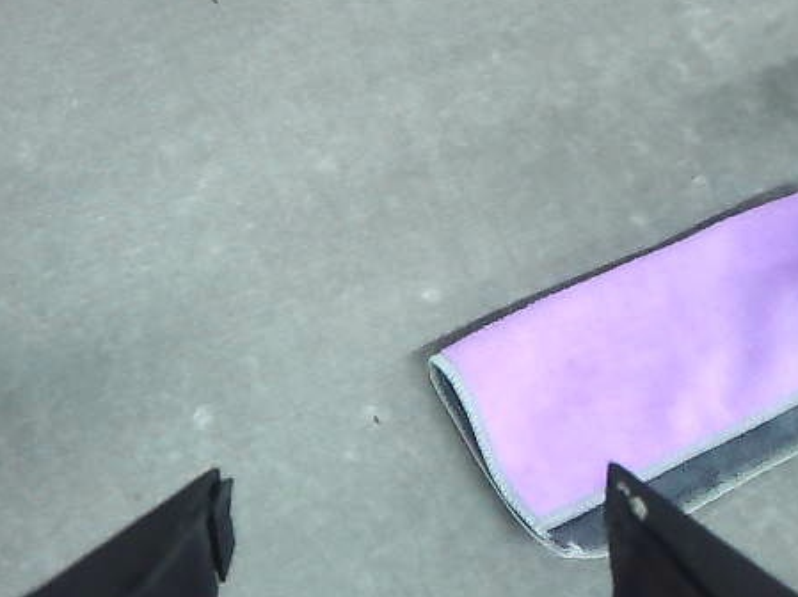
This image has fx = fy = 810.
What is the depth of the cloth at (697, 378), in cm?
40.8
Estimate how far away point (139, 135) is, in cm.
41.1
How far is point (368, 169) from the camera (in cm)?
42.8
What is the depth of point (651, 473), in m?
0.395
